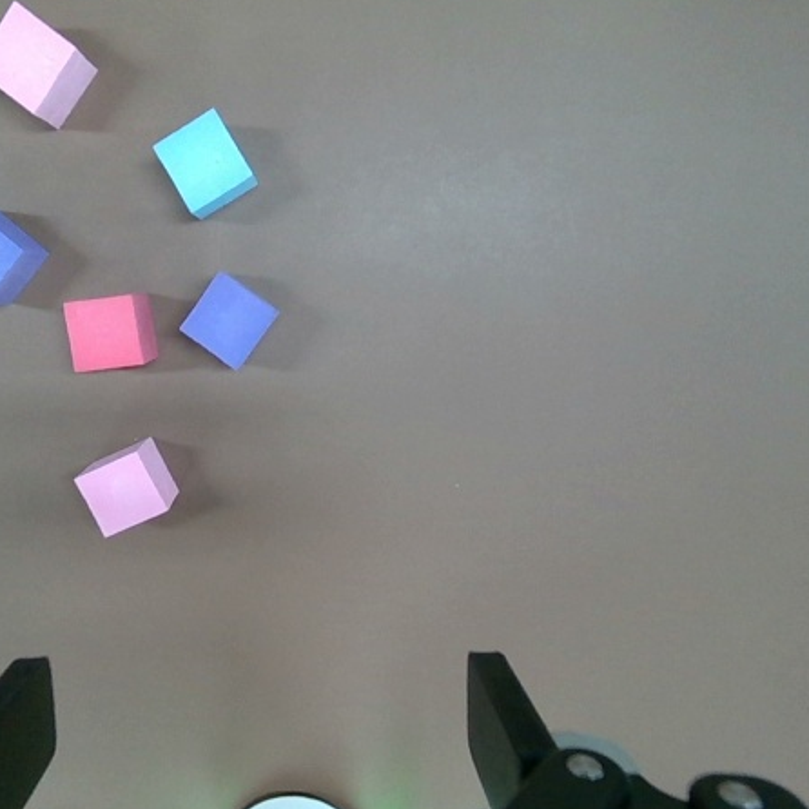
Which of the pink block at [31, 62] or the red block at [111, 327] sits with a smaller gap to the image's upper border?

the pink block

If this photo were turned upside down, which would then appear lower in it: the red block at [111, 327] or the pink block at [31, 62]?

the pink block

